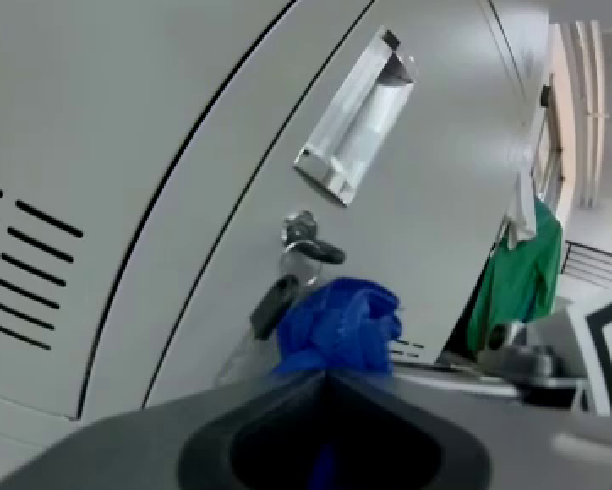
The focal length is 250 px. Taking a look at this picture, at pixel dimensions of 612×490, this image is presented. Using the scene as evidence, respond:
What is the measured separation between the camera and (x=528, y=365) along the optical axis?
8.4cm

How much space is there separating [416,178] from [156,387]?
206 mm

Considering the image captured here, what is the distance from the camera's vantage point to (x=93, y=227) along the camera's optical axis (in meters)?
0.083

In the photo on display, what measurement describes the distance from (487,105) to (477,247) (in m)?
0.152

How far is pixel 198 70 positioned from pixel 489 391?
0.578 ft

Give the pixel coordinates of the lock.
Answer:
(305, 245)

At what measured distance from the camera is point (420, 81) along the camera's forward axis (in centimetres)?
14.6

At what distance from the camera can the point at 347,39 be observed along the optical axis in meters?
0.113

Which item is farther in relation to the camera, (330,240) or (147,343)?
(330,240)

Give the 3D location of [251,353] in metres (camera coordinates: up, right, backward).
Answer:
(-0.062, -0.031, -0.137)

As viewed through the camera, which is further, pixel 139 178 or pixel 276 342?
pixel 276 342

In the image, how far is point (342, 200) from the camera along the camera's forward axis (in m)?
0.139

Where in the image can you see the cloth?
(337, 326)

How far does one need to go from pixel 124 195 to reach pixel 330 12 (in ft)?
0.429

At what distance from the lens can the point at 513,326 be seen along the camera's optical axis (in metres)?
0.122

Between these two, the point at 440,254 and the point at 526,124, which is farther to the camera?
the point at 526,124

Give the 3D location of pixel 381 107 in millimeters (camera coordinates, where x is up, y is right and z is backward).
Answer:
(82, 44, -136)

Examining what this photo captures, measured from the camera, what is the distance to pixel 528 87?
25.1 cm

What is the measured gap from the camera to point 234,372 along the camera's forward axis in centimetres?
13.5
